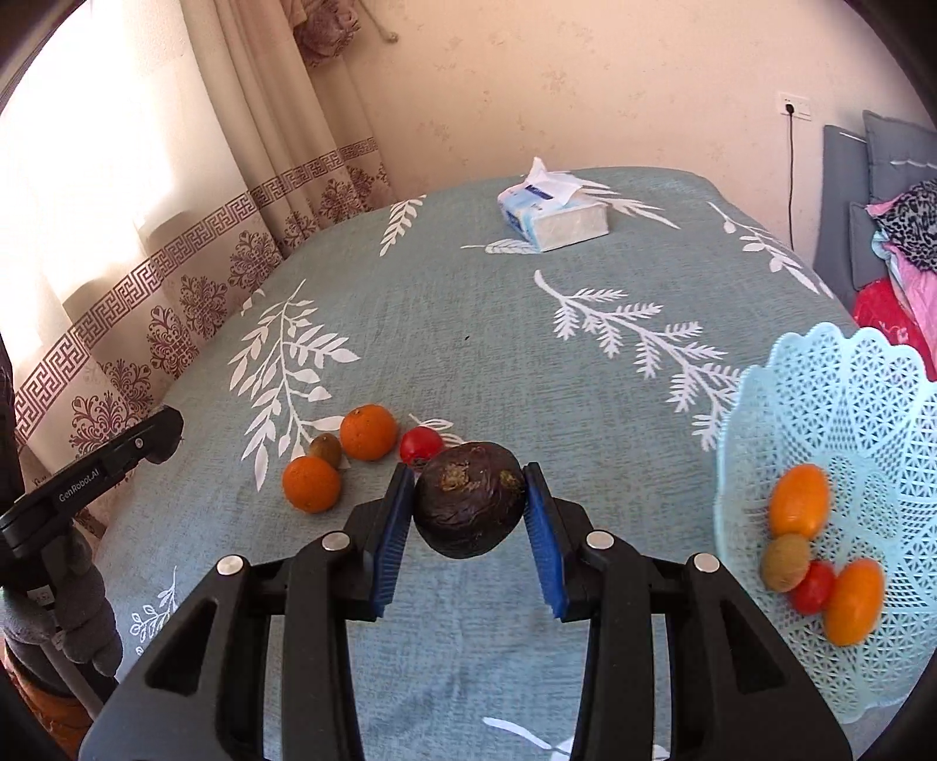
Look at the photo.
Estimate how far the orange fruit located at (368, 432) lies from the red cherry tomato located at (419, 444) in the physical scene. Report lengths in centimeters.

~3.7 cm

